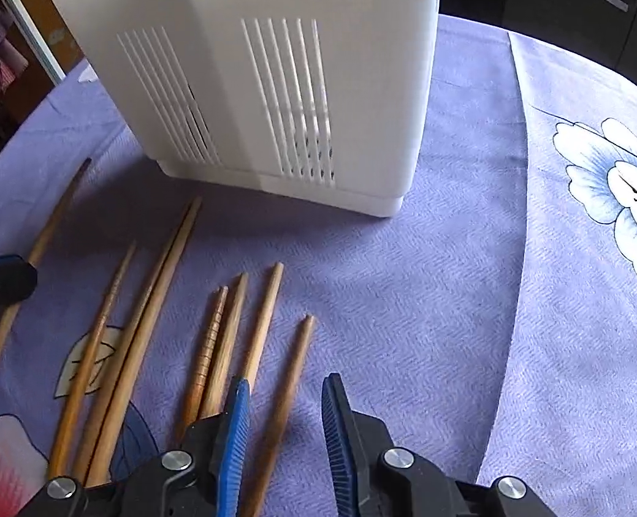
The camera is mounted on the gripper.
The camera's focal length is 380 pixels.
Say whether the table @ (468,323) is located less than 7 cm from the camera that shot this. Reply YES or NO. NO
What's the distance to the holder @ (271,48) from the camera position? 10.4 cm
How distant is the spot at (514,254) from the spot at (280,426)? 12.5 cm
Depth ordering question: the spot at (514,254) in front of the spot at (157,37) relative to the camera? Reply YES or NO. NO
